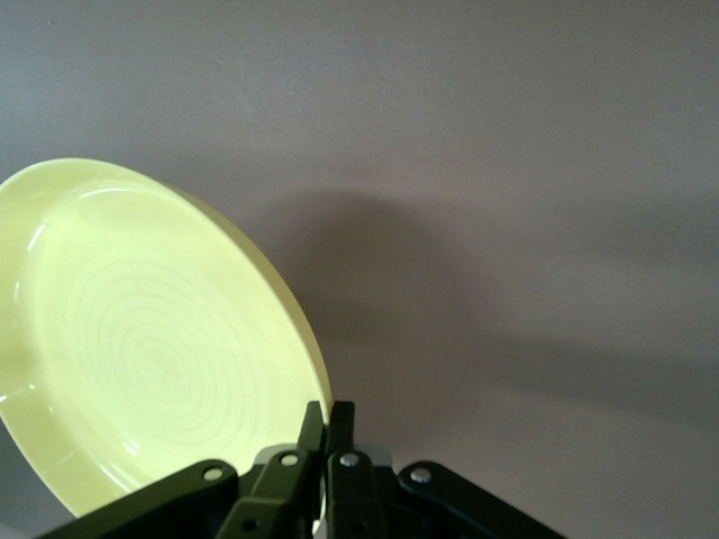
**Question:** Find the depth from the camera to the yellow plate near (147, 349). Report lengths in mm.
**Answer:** 197 mm or so.

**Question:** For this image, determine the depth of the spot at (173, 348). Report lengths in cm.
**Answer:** Depth: 19.2 cm.

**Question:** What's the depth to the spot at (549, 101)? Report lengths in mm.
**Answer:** The camera is 225 mm from the spot at (549, 101).

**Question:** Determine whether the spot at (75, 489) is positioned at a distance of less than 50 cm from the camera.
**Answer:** Yes

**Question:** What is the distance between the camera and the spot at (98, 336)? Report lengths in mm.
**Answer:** I'd estimate 205 mm.

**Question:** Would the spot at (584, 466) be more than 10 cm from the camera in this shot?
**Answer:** Yes

